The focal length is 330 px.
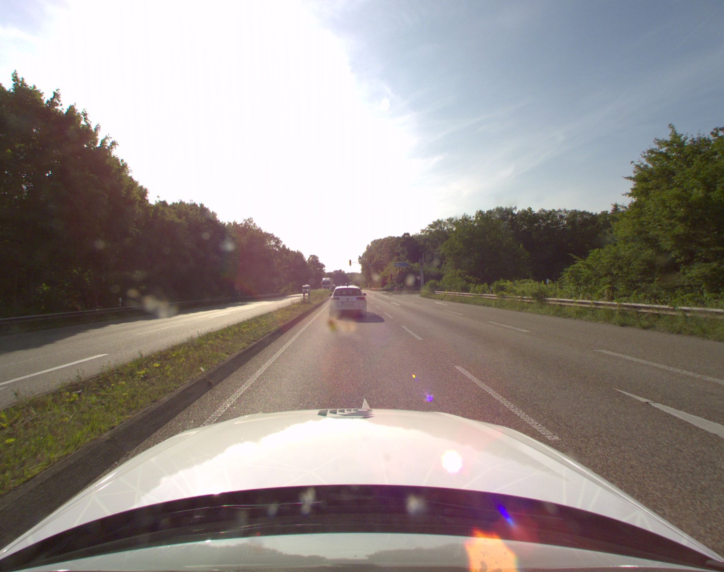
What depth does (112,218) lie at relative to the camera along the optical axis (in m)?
21.9

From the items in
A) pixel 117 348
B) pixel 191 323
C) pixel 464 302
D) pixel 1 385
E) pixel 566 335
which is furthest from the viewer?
pixel 464 302

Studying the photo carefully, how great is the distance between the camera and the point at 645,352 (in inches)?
304

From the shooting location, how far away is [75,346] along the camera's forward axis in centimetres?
933

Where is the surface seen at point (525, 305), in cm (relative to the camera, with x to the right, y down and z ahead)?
(875, 106, 1873)

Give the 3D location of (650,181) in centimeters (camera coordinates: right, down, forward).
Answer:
(1359, -490, 1677)

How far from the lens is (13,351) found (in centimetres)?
883

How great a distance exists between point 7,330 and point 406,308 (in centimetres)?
2042

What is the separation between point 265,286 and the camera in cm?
7088

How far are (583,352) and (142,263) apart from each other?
36451 millimetres

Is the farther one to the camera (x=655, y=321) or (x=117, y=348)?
(x=655, y=321)

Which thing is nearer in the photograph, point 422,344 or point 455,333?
point 422,344

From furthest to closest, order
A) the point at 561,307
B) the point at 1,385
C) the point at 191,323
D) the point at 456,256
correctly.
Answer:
1. the point at 456,256
2. the point at 561,307
3. the point at 191,323
4. the point at 1,385

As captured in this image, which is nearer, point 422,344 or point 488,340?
point 422,344

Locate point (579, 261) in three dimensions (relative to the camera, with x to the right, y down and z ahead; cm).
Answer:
(1331, -148, 2155)

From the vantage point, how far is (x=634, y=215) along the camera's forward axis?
15827 mm

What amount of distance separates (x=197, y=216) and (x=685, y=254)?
42688 millimetres

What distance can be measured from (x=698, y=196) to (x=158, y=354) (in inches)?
645

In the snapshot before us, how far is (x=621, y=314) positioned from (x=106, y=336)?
59.8 ft

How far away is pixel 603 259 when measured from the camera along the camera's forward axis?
16.0 m

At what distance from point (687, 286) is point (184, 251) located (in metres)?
35.5

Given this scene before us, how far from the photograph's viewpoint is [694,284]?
12267mm

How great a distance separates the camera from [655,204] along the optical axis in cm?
1347
